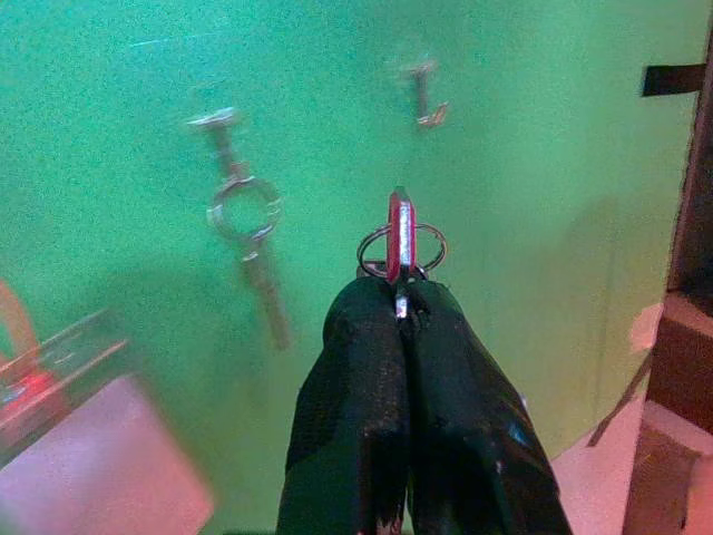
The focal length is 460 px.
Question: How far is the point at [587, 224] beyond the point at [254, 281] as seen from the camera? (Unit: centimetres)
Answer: about 9.2 centimetres

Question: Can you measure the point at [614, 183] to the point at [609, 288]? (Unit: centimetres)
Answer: about 7.5 centimetres

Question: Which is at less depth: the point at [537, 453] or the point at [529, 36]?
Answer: the point at [537, 453]

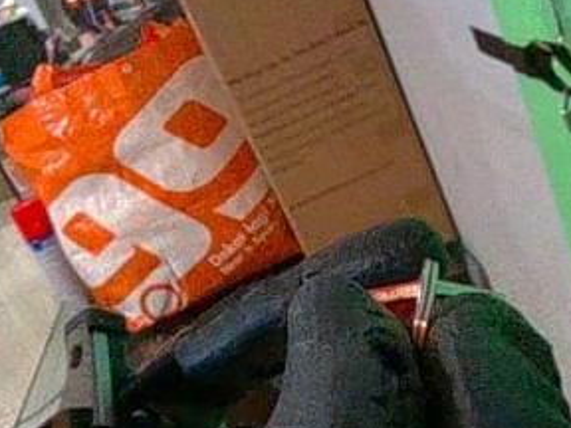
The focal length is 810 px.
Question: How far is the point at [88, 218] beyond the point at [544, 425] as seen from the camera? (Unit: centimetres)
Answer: about 88.8 centimetres

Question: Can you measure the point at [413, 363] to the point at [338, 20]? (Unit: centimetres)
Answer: about 74.5 centimetres

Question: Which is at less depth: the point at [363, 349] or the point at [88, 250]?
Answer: the point at [363, 349]

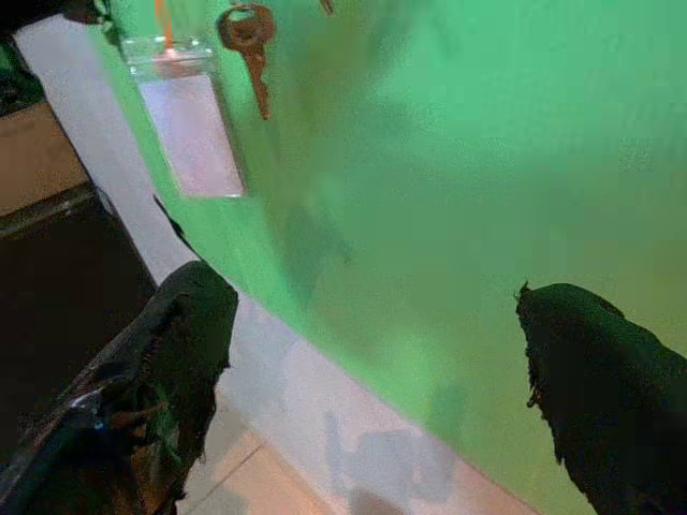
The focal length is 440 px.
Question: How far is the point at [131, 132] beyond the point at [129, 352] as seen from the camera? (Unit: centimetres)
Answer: about 32.6 centimetres

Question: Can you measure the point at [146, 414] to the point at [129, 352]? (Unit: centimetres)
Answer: about 1.0 centimetres

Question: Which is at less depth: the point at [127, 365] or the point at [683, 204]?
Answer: the point at [127, 365]

